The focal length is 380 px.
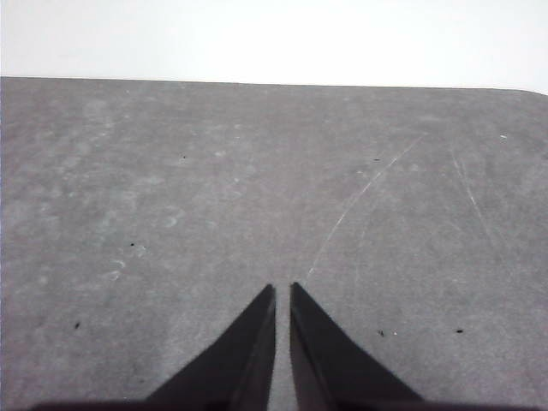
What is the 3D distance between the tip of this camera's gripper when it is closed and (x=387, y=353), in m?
0.151

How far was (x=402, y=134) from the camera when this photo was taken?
1.754 ft

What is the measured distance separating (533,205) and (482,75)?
38.2 cm

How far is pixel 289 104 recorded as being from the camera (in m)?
0.616

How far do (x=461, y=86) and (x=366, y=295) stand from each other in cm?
56.7

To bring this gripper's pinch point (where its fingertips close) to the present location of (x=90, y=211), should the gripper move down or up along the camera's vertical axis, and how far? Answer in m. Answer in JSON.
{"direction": "up", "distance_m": 0.023}

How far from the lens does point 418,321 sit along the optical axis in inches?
10.41

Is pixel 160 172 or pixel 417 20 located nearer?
pixel 160 172

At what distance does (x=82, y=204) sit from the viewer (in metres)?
0.362

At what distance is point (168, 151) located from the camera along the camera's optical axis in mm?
461

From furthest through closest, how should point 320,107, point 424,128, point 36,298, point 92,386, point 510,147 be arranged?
point 320,107 > point 424,128 > point 510,147 > point 36,298 > point 92,386

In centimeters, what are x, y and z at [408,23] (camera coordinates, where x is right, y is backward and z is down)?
(20.9, -63.8, -29.7)

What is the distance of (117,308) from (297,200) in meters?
0.190

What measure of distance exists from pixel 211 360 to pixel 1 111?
0.613 m

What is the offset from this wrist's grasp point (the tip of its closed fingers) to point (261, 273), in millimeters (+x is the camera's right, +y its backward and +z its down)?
(-16, -173, 24)

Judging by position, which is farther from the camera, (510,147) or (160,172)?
(510,147)

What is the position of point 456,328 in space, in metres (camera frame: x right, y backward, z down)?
(0.119, -0.262, 0.084)

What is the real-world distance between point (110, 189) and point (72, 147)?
0.117 m

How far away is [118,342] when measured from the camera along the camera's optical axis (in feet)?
0.791

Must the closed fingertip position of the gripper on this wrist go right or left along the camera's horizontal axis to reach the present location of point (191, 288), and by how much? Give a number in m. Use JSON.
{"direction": "left", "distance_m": 0.066}

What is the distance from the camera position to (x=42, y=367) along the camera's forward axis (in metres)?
0.224

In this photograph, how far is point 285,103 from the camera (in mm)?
619

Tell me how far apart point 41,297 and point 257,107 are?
415mm

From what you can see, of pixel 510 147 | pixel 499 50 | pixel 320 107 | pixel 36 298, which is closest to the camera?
pixel 36 298

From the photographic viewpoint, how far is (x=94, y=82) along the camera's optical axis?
0.660m

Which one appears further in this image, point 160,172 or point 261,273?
point 160,172

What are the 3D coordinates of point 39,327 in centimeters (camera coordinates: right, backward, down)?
(-15.3, -24.6, 7.8)
